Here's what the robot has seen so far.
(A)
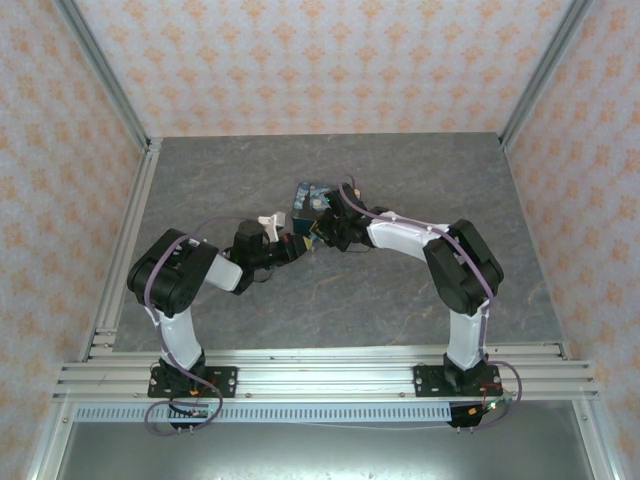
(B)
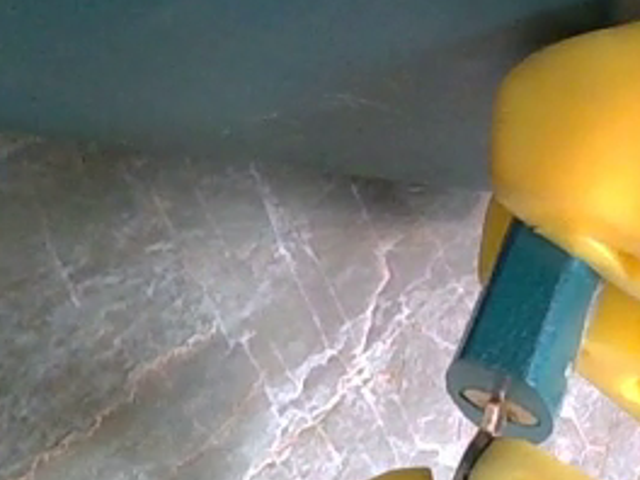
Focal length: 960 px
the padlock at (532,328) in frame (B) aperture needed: 11 millimeters
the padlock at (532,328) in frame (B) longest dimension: 19 millimeters
